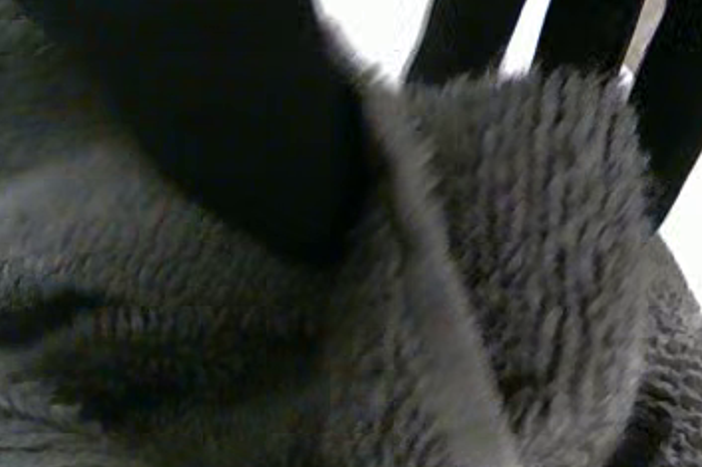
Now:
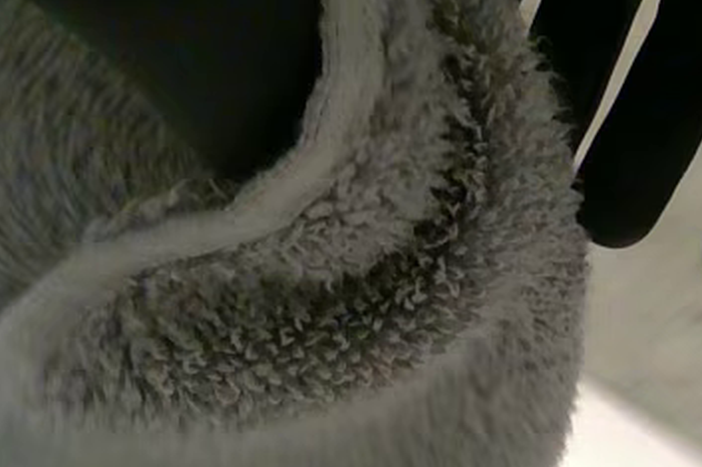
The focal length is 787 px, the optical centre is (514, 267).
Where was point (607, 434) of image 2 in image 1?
out of view
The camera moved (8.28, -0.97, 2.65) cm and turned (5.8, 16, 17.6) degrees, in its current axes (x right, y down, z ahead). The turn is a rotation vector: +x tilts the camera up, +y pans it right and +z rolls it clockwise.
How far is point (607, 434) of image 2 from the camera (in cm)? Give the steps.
In image 1: out of view, so can't triangulate
Depth ≈ 59.0 cm
